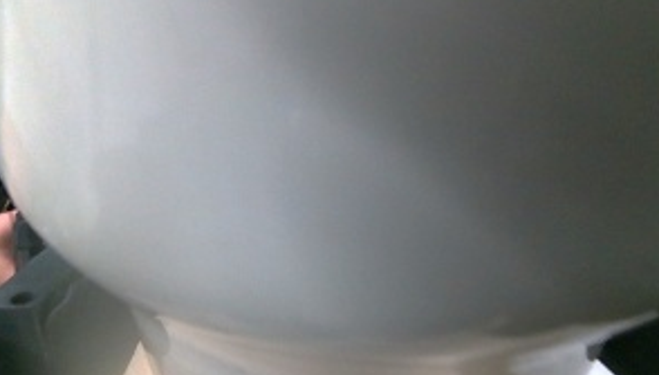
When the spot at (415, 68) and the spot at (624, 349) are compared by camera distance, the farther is the spot at (624, 349).
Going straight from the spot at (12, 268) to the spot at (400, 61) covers 0.43 m.
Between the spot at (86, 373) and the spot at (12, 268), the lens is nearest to the spot at (86, 373).
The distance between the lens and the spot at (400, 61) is 0.04 m.
